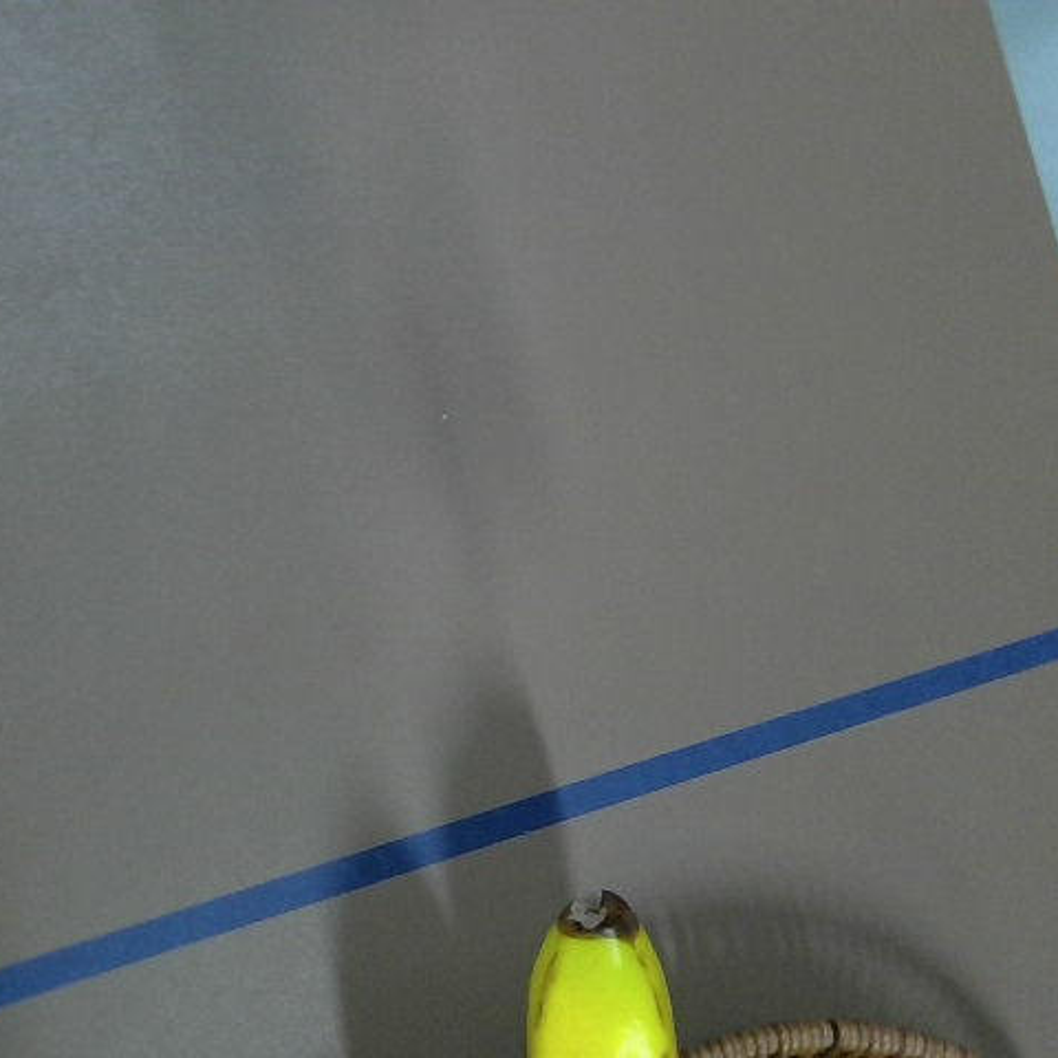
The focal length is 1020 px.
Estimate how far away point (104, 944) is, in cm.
28.5
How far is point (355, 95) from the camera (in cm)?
31.8
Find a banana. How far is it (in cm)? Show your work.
Position in the image: (600, 1003)
Edge pixels: (532, 974), (662, 974)
Span in the image = 662 - 532 = 130 px
Actual span ≈ 2.9 cm
Depth = focal length * actual span / span in the image = 1020 * 2.9 / 130 = 22.8 cm
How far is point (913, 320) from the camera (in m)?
0.34
